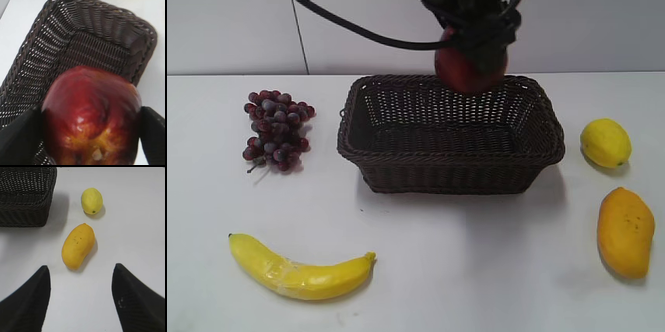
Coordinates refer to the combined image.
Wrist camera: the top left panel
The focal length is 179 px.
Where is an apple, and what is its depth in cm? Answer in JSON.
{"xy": [92, 117], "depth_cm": 9.0}
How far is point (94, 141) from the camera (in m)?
0.092
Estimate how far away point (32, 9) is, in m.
0.427
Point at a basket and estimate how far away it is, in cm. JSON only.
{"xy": [32, 62], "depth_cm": 34.2}
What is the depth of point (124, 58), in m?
0.363
